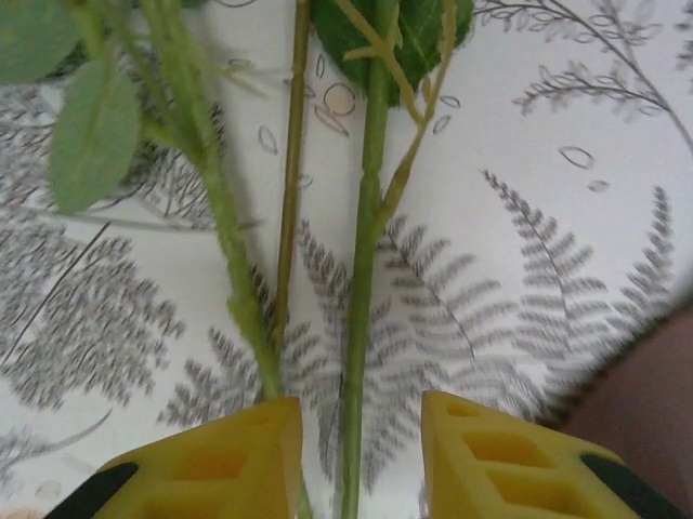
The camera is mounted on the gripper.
The alignment correction needed for the fern-printed worktop cloth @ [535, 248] in the gripper frame is 4.5 cm right and 2.8 cm up.
Before approaching the flower stem @ [360, 341], the arm must first move 0.1 cm right and 0.3 cm up.
